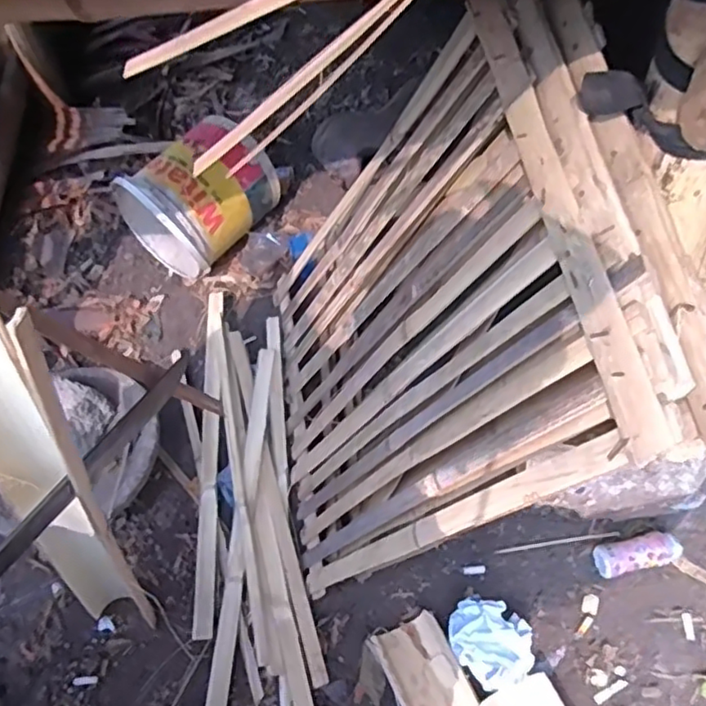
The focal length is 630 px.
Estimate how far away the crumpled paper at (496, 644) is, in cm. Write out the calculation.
Endpoints: (491, 599), (491, 692)
Real size ≈ 10.0 cm
Size in pixels = 692 − 599 = 93 px
Distance from the camera = focal length × real size / size in pixels = 630 × 10.0 / 93 = 67.7 cm
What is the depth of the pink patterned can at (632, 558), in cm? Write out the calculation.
Endpoints: (594, 565), (680, 543)
Real size ≈ 10.1 cm
Size in pixels = √((680 − 594)² + (565 − 543)²) = 89 px
Distance from the camera = focal length × real size / size in pixels = 630 × 10.1 / 89 = 71.5 cm
